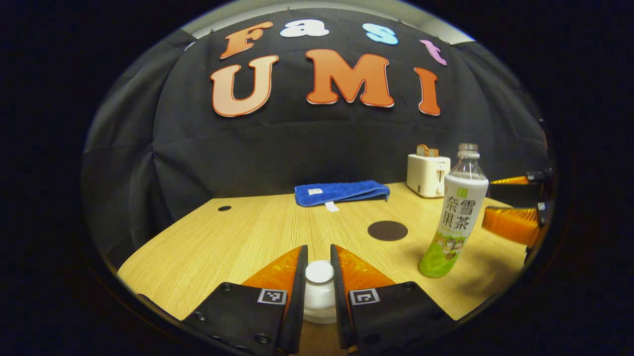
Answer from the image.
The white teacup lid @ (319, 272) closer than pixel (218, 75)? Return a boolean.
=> True
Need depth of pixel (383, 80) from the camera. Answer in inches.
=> About 18.8 in from the camera.
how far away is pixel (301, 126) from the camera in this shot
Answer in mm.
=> Roughly 573 mm.
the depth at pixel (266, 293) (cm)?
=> Roughly 6.6 cm from the viewpoint.
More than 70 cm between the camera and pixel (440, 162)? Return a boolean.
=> False
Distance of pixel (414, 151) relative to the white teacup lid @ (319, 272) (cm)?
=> Approximately 65.9 cm.
